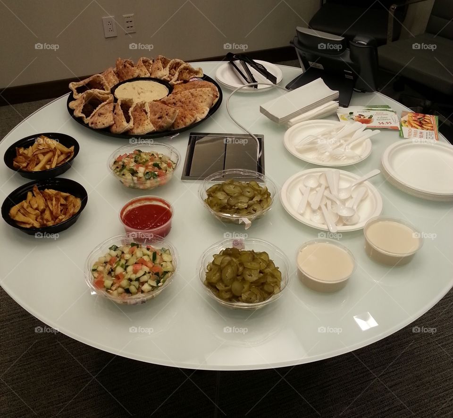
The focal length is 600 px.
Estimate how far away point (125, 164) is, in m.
1.42
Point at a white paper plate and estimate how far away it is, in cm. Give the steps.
Pixel: (345, 180)
Opposite edges: (280, 193), (381, 206)
Size in pixels = √((381 − 280)² + (206 − 193)²) = 102 px
True size ≈ 22.9 cm
Distance = focal length × true size ÷ size in pixels = 600 × 22.9 ÷ 102 = 134.7 cm
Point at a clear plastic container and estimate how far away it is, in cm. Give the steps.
Pixel: (248, 246)
Opposite edges: (198, 266), (288, 268)
Size in pixels = √((288 − 198)² + (268 − 266)²) = 90 px
True size ≈ 18.5 cm
Distance = focal length × true size ÷ size in pixels = 600 × 18.5 ÷ 90 = 123.3 cm
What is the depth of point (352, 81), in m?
1.72
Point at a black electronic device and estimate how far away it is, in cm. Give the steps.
Pixel: (335, 62)
Opposite edges: (290, 43), (375, 74)
Size in pixels = √((375 − 290)² + (74 − 43)²) = 90 px
True size ≈ 25.3 cm
Distance = focal length × true size ÷ size in pixels = 600 × 25.3 ÷ 90 = 168.7 cm
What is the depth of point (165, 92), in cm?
170.7
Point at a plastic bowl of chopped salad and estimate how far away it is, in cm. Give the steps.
Pixel: (130, 268)
Opposite edges: (85, 275), (177, 261)
Size in pixels = √((177 − 85)² + (275 − 261)²) = 93 px
True size ≈ 18.0 cm
Distance = focal length × true size ÷ size in pixels = 600 × 18.0 ÷ 93 = 116.1 cm
